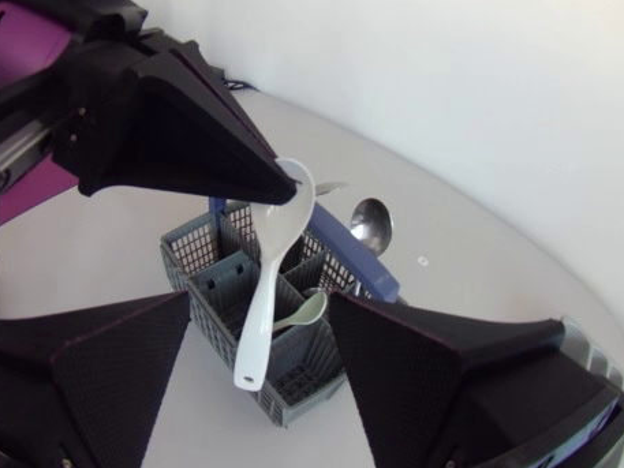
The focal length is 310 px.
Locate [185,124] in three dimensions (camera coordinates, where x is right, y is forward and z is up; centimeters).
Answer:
(-4.1, 9.0, 3.6)

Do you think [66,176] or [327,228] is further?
[66,176]

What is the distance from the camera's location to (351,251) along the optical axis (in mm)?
191

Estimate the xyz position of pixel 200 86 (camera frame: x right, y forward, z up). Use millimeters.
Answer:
(-36, 89, 49)

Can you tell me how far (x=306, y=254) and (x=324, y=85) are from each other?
1.997ft

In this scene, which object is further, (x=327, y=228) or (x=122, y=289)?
(x=122, y=289)

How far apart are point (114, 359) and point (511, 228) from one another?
2.386 feet

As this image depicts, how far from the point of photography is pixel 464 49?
1.633 ft

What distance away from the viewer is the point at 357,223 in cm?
29.1

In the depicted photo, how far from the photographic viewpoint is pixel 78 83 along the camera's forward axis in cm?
5.9

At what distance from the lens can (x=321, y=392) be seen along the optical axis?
0.705 feet

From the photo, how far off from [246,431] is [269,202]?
27.4 cm

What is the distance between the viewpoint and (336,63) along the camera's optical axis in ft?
2.360

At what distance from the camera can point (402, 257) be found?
19.32 inches

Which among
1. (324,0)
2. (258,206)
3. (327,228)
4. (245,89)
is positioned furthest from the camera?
(245,89)

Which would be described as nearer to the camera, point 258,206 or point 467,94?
point 258,206

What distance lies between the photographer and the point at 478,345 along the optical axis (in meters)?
0.050

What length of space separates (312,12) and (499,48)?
487 mm

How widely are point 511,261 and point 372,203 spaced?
420 mm

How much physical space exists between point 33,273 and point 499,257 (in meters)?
0.824

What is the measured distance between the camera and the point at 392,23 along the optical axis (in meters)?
0.565

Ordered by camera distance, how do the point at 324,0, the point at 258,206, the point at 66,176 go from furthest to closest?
1. the point at 324,0
2. the point at 66,176
3. the point at 258,206

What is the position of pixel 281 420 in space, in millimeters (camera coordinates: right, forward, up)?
(-21, 246, -171)
